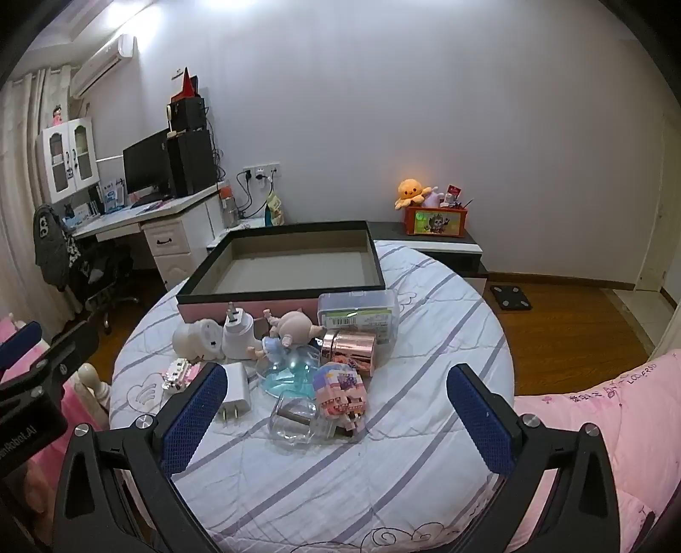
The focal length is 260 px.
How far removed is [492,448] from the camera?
2.46 inches

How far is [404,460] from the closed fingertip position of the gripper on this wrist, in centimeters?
12.9

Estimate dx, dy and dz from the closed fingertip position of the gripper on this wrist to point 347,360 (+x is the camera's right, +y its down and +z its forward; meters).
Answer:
(0.011, 0.031, 0.124)

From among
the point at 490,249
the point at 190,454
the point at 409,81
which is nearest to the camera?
the point at 190,454

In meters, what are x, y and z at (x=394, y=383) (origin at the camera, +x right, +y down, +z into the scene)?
(0.060, 0.094, 0.252)

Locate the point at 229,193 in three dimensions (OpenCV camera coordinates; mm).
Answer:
(-644, -598, 1424)

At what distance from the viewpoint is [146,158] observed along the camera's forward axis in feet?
4.125

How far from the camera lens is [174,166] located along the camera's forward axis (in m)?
1.119

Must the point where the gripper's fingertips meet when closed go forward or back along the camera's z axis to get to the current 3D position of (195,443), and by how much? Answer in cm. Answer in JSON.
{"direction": "back", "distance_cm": 5.7}

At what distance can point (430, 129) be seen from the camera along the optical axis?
1.196 meters

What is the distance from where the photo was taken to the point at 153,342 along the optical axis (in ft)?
1.029

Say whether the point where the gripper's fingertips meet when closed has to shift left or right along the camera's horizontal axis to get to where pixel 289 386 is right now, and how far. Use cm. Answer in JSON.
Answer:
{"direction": "left", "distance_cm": 4.9}

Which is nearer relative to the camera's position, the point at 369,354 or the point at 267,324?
the point at 369,354

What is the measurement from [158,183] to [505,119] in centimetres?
223.1

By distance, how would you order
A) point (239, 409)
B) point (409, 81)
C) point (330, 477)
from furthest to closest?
point (409, 81)
point (239, 409)
point (330, 477)

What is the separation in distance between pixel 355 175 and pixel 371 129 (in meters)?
0.290

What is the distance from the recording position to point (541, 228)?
53.95 inches

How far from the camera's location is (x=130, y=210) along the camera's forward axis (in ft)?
4.467

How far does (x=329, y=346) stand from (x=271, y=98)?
5.029 feet

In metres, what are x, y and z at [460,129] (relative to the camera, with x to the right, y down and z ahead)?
(0.711, -0.926, 1.158)

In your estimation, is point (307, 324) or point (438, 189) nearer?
point (307, 324)

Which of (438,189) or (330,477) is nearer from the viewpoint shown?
(330,477)

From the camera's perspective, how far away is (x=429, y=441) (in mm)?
193

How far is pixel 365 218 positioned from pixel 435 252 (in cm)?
52.0

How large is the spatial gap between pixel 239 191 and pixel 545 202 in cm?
204.2

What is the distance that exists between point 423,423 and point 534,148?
178.2cm

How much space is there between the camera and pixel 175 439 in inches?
2.40
